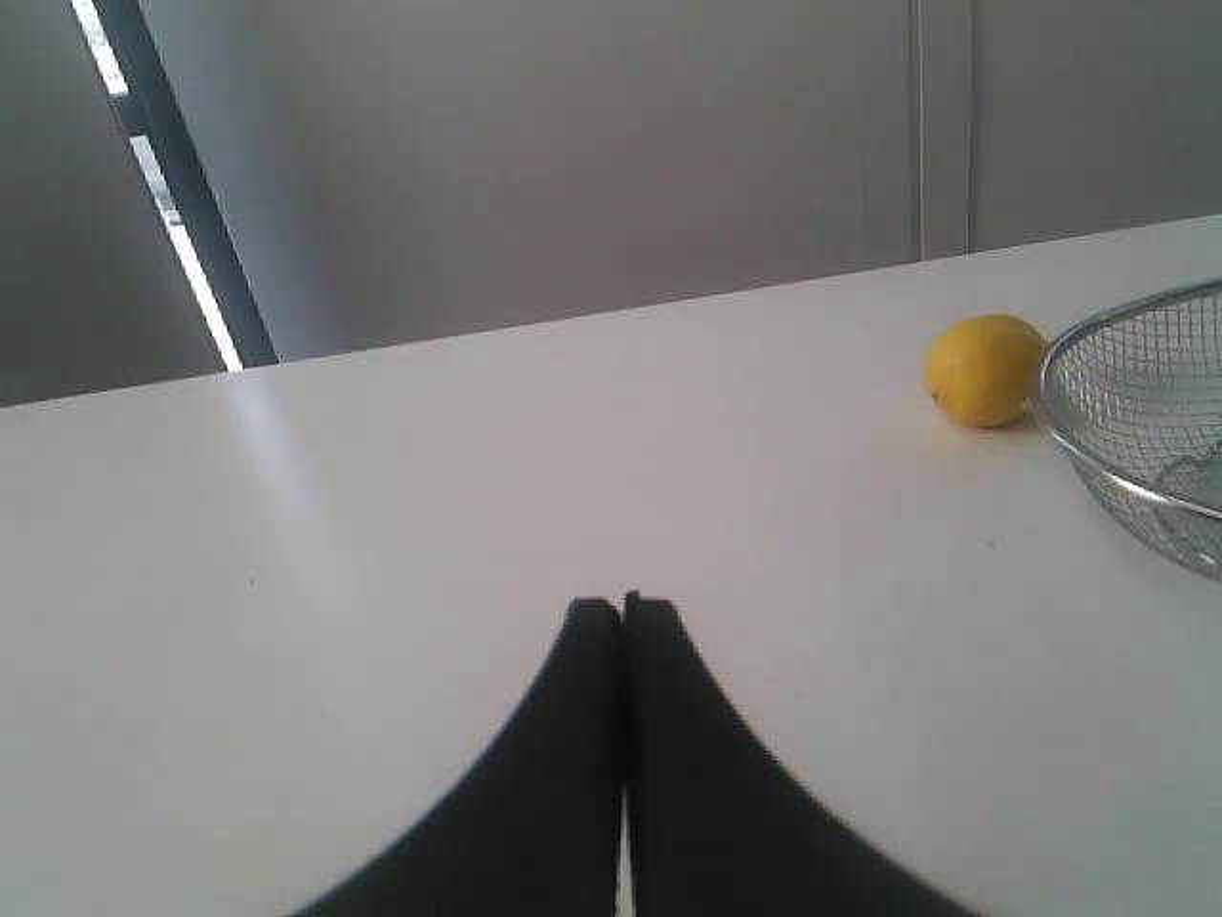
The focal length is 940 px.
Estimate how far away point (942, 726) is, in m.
0.328
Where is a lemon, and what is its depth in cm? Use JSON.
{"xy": [982, 363], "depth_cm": 46.5}
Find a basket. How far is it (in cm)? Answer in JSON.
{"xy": [1127, 400], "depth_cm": 47.7}
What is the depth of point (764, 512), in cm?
45.9
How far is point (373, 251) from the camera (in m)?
0.906
